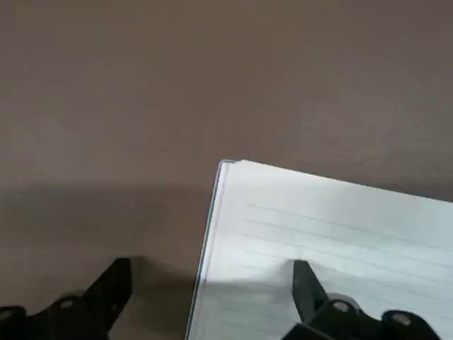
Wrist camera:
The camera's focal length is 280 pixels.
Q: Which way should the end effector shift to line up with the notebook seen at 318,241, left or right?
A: Right.
